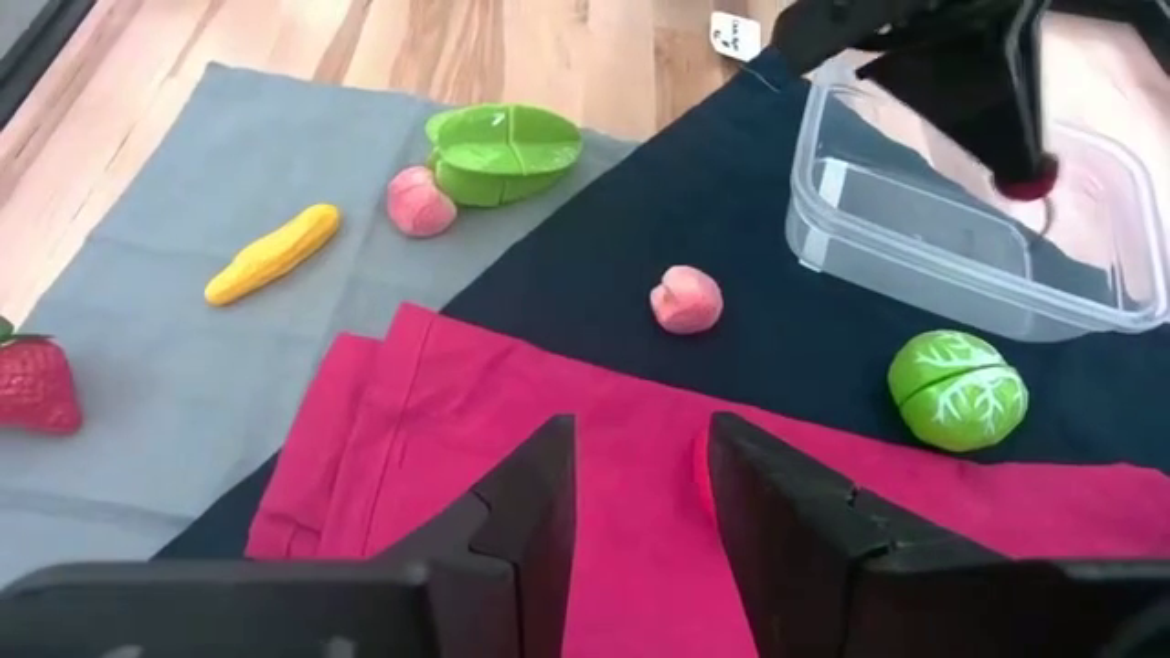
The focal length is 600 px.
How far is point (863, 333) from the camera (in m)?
0.283
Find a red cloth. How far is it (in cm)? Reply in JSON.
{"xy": [604, 459], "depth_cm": 23.1}
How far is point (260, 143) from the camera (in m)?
0.289
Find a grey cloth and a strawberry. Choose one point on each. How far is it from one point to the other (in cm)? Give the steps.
Grey cloth: pixel (167, 412), depth ~ 22.1 cm
Strawberry: pixel (37, 382), depth ~ 20.0 cm
Gap across the image ~ 3.2 cm
Depth gap = 22.1 - 20.0 = 2.1 cm
Distance = sqrt(gap across the image**2 + depth gap**2) = sqrt(3.2**2 + 2.1**2) = 3.8 cm
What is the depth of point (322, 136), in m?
0.297
